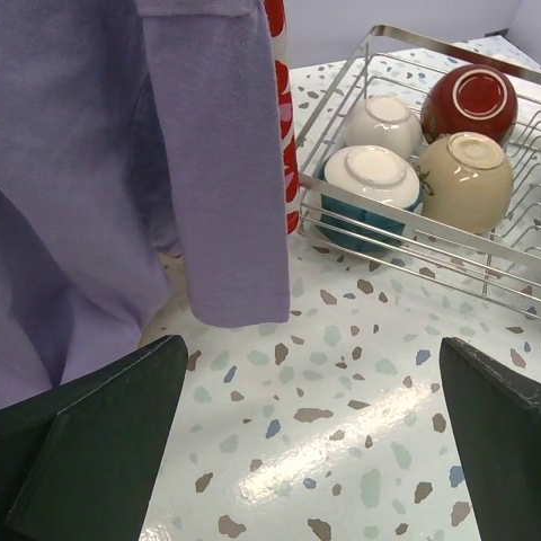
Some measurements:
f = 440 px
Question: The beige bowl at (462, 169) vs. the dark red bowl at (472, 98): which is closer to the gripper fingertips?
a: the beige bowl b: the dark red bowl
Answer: a: the beige bowl

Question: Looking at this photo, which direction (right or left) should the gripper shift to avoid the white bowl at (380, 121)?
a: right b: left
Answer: b: left

